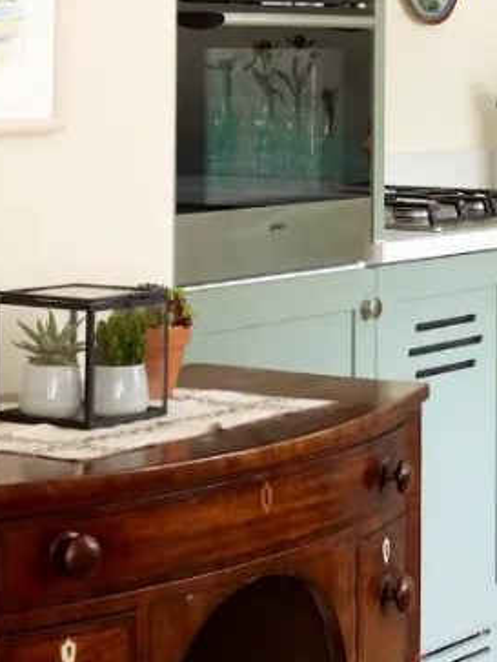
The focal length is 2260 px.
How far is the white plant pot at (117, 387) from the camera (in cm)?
286.7
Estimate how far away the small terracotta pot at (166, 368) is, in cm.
292.6
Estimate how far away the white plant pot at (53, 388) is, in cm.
284.0
